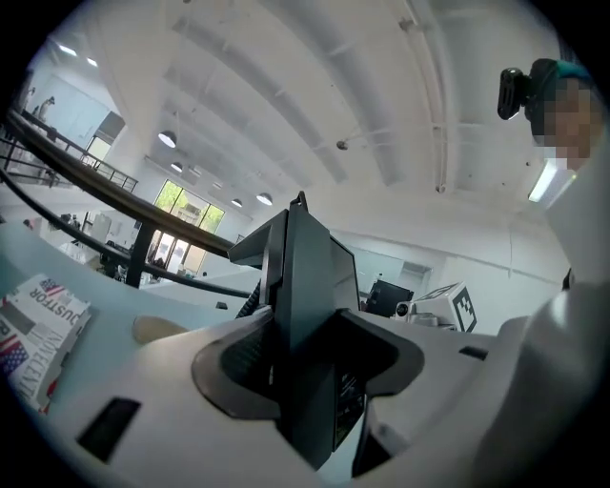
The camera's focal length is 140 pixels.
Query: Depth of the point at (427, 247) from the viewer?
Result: Maybe 236.0 centimetres.
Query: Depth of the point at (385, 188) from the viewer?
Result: Maybe 330.9 centimetres.
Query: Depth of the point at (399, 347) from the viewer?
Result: Maybe 5.0 centimetres.
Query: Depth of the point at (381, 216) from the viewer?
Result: Maybe 315.1 centimetres.
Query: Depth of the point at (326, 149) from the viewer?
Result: Maybe 327.4 centimetres.
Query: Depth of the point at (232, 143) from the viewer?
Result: Maybe 375.5 centimetres.
